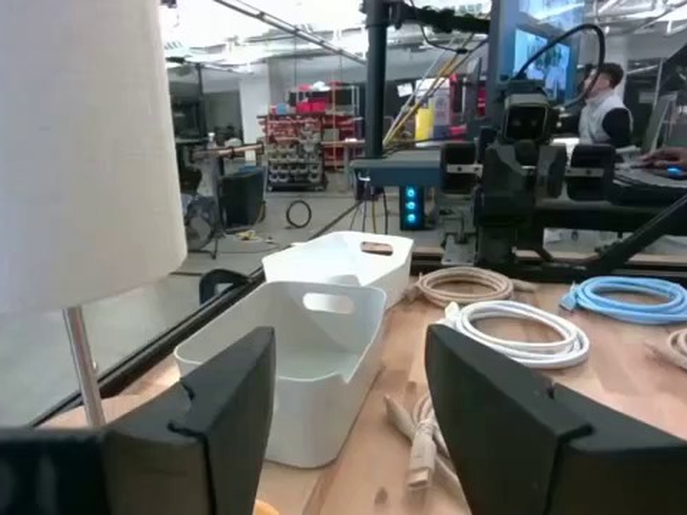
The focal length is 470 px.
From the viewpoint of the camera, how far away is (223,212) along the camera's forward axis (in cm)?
352.1

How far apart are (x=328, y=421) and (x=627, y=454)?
29.4 cm

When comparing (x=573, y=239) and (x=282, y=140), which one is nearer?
(x=573, y=239)

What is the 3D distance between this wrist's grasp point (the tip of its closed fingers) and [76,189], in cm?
17.5

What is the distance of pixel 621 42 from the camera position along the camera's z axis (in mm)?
3856

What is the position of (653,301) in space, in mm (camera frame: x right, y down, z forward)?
(330, 47, 519)

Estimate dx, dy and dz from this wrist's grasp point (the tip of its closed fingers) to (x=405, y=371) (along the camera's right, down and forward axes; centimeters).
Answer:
(5.0, 7.5, 28.1)

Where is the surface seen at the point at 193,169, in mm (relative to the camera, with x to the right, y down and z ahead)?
(-1154, -677, 3485)

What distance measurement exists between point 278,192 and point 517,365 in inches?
165.76

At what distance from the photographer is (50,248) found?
0.215 meters

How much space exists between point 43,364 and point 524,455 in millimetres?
2300

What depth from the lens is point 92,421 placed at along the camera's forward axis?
0.306m

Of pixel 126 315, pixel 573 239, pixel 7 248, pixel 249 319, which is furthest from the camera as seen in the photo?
pixel 126 315

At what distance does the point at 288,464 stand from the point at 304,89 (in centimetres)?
430.2

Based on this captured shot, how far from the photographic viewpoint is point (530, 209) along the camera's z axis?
0.678 m

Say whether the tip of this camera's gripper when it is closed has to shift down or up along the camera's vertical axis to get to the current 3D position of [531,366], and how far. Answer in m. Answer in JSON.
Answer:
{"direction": "down", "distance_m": 0.069}

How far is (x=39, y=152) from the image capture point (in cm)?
20.2

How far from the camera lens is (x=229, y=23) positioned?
428.5 centimetres

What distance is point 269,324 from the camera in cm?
47.3

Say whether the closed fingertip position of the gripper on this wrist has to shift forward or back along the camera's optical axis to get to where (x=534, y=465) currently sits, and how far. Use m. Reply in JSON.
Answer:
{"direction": "back", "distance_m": 0.045}

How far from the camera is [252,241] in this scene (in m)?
3.260

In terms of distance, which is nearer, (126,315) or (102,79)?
(102,79)

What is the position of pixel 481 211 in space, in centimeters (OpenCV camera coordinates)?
(20.0, -6.8, 69.6)

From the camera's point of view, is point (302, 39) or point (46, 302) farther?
point (302, 39)

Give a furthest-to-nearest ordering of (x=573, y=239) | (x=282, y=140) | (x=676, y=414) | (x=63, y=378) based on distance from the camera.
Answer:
1. (x=282, y=140)
2. (x=63, y=378)
3. (x=573, y=239)
4. (x=676, y=414)

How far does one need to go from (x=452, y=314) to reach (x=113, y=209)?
339 mm

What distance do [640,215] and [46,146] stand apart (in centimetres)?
82.5
